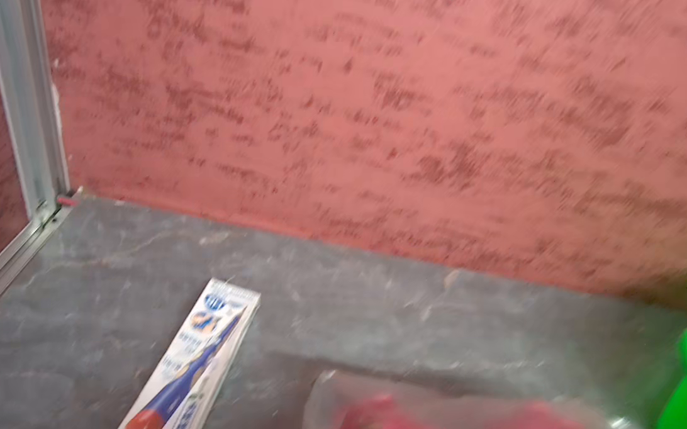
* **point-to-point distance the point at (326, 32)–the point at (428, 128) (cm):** 14
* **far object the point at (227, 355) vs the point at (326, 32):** point at (326, 32)
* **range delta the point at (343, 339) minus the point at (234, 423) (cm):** 9
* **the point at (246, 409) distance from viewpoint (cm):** 31
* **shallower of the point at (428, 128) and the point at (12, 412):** point at (12, 412)
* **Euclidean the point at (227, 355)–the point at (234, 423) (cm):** 5
